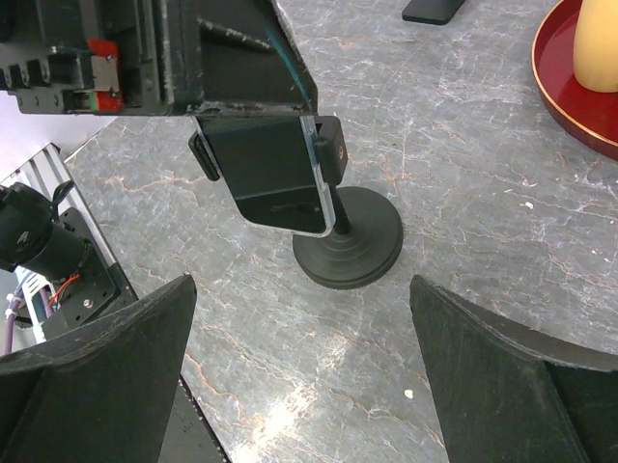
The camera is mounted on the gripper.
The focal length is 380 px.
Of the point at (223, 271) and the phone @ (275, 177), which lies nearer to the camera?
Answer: the phone @ (275, 177)
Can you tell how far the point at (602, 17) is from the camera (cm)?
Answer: 32 cm
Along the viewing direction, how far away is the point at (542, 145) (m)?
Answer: 0.37 m
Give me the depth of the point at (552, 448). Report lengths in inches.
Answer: 3 in
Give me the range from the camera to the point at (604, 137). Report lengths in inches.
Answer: 13 in
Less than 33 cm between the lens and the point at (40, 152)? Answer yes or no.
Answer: no
